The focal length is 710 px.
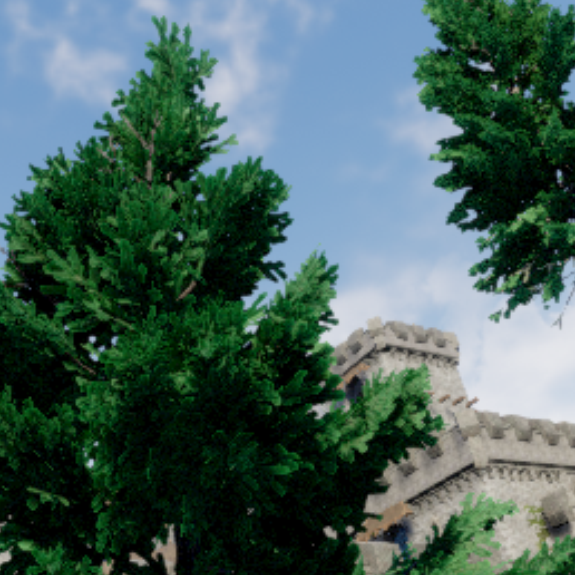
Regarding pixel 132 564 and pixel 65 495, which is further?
pixel 132 564

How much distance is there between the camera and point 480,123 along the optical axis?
14261mm

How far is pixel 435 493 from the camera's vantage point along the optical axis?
52.3 metres

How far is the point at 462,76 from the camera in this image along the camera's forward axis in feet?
52.6

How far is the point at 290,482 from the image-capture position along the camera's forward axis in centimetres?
488

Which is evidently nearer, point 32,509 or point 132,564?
point 32,509

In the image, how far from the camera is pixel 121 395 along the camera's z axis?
163 inches

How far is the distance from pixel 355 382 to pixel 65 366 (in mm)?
67747

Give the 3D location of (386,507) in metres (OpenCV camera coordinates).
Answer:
(7.42, 16.38, 55.97)

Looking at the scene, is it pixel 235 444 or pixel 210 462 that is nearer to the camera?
pixel 235 444

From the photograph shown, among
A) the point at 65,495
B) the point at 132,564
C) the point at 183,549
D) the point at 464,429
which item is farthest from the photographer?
the point at 464,429

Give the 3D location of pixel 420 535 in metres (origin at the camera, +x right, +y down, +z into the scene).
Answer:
(9.43, 17.59, 53.24)

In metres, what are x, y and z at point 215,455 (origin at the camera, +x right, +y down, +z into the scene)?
(-0.42, 0.93, 4.13)

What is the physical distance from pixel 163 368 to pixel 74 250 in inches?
80.4

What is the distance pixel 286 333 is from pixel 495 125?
411 inches

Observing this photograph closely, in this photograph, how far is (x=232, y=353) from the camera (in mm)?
4066

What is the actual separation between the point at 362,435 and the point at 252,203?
8.25 ft

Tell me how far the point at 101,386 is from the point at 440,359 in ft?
230

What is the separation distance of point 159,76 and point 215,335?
182 inches

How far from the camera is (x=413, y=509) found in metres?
54.2

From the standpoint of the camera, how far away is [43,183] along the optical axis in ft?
19.8

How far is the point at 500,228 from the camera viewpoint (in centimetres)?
1374

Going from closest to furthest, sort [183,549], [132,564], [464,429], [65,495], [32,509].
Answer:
[32,509]
[65,495]
[132,564]
[183,549]
[464,429]
